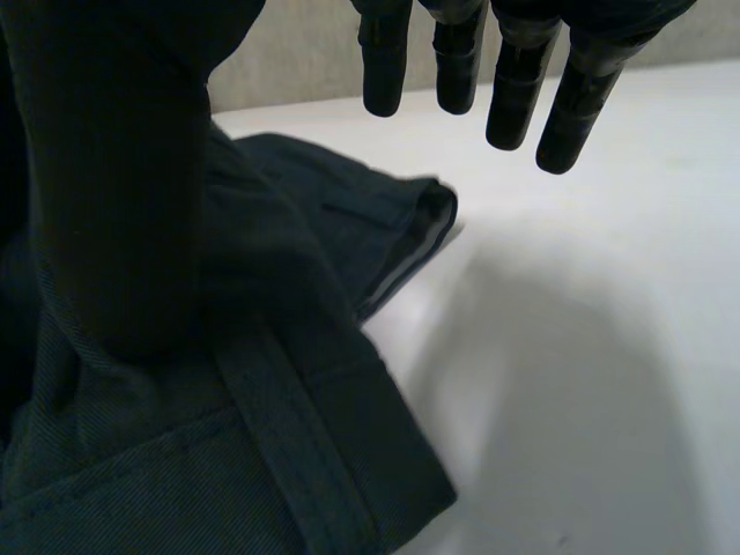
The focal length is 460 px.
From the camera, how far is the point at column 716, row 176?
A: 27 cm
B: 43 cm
A
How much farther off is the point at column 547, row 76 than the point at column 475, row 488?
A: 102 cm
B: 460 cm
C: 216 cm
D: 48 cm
D
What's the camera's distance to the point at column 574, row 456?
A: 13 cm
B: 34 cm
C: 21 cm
A
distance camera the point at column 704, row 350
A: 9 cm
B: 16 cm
B
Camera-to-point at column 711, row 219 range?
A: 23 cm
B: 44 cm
A
